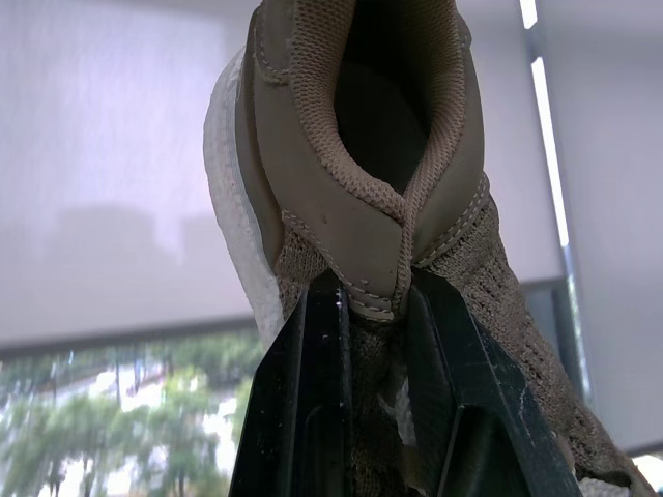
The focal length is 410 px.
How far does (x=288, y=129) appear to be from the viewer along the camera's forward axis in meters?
0.080

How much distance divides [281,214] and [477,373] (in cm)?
5.4

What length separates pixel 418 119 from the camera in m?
0.106

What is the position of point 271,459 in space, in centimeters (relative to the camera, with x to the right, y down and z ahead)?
(-0.9, 3.0, 5.8)

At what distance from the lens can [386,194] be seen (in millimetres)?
74

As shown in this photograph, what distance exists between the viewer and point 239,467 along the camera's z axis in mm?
57

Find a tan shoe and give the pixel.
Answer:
(356, 144)

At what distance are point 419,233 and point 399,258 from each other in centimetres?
1.2

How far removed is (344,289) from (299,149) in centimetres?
2.8

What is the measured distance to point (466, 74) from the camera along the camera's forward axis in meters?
0.090

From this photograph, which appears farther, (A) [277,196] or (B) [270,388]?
(A) [277,196]

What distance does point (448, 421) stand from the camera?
63 mm

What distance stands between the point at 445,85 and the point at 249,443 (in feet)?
0.263

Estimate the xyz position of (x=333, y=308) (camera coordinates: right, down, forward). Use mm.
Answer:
(0, 11, 73)

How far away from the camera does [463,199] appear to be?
9.5 centimetres

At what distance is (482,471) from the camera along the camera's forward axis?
2.47 inches

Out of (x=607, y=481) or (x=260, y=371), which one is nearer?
(x=260, y=371)
